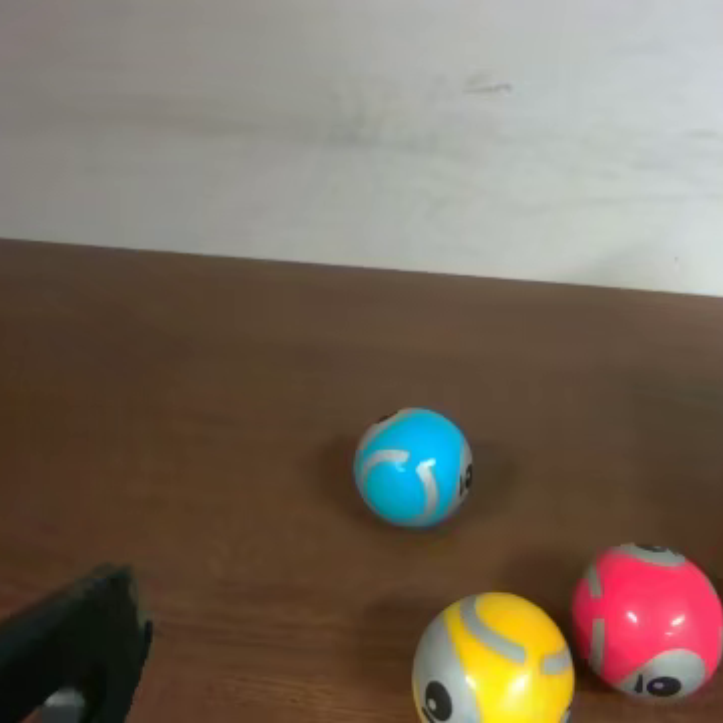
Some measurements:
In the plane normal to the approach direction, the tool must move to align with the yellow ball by 1 cm to the right and 12 cm down.
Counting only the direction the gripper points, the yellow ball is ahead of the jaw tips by 8 cm.
